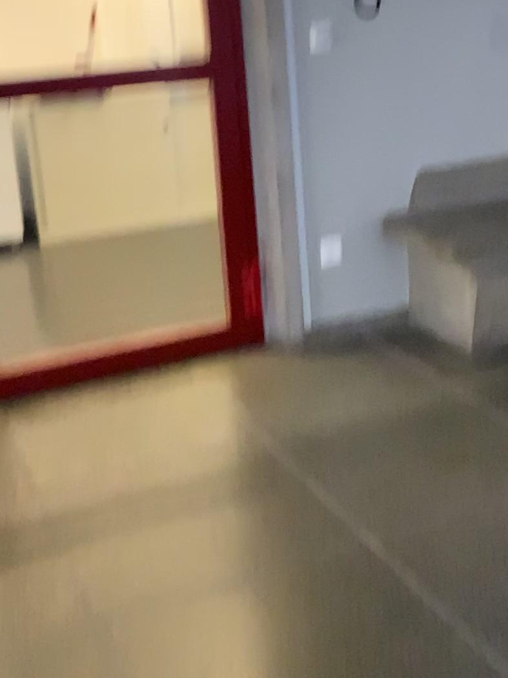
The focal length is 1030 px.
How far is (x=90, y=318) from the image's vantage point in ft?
14.3

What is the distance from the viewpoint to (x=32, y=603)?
2.44 meters

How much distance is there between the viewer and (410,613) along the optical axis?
2.29 meters

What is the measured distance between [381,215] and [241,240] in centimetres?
56

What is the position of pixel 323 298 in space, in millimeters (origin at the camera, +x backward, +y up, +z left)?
(-3964, 156, -266)

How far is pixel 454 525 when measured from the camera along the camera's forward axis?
103 inches

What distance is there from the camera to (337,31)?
364 centimetres

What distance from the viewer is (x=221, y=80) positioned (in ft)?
11.9

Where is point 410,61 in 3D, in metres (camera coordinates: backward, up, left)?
(-3.78, 1.04, -0.59)

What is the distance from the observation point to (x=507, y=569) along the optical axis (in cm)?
242

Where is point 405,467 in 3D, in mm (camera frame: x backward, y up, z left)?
(-2910, -354, -421)

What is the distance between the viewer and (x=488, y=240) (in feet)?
11.6

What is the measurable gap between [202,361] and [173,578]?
1.38 metres

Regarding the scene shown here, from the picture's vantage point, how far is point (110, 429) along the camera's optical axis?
329cm
